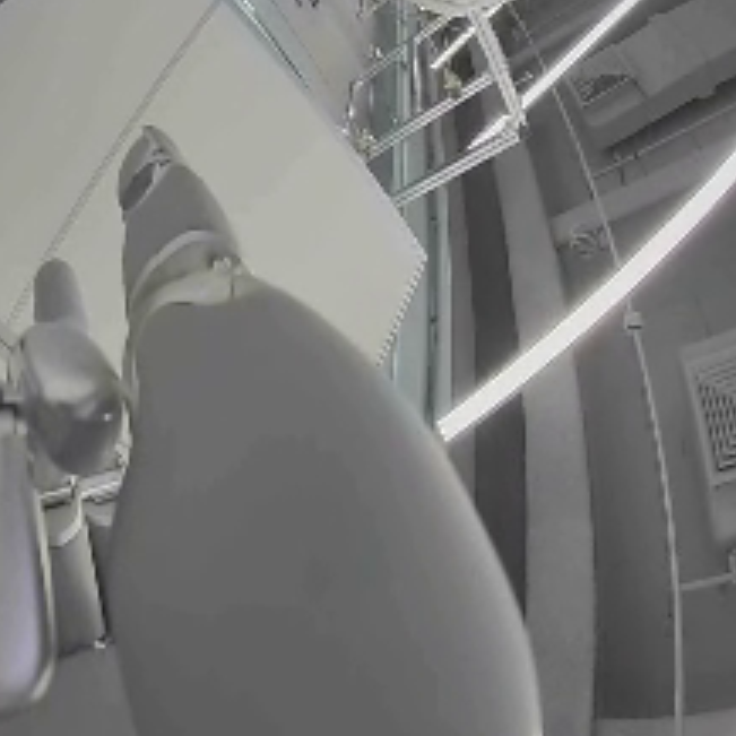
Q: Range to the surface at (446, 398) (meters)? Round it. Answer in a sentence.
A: Seen from the camera, the surface at (446, 398) lies at a depth of 2.8 m.
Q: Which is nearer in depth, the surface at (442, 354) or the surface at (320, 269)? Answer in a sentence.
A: Of the surface at (442, 354) and the surface at (320, 269), nearest the camera position is the surface at (320, 269).
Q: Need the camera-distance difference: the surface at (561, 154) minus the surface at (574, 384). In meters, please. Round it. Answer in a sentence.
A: The range offset of the surface at (561, 154) beyond the surface at (574, 384) is 1.0 m.
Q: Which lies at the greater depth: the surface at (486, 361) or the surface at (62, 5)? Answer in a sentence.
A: Between the surface at (62, 5) and the surface at (486, 361), the one that lies farther from the camera is the surface at (486, 361).
